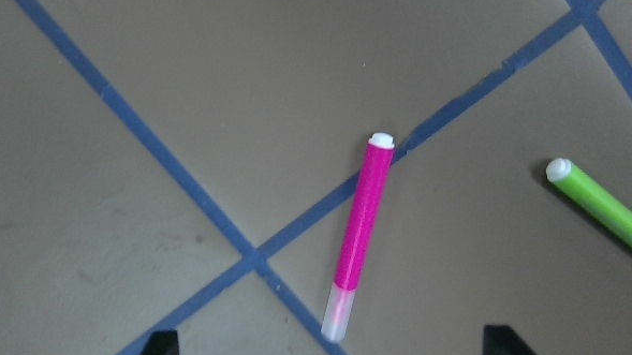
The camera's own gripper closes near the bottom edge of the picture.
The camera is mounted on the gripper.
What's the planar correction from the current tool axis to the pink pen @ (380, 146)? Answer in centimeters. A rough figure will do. right: 4cm, up: 5cm
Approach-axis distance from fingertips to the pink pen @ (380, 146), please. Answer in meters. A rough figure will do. 0.13m
